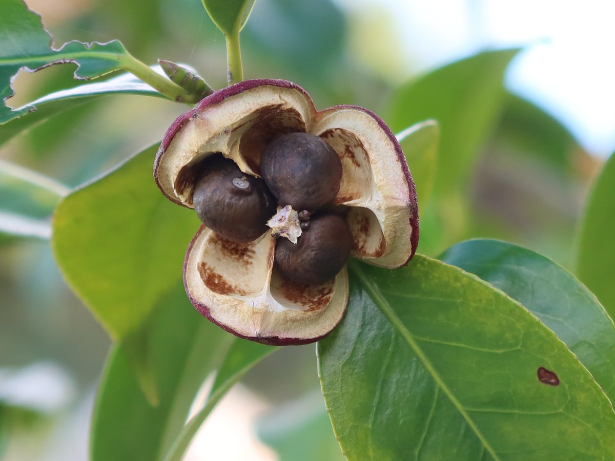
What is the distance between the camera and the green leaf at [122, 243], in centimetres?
18.5 centimetres
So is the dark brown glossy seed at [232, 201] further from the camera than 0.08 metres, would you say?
yes
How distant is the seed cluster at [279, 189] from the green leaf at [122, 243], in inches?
2.1 inches
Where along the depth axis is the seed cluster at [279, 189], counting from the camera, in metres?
0.146 metres
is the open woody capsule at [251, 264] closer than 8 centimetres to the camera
no
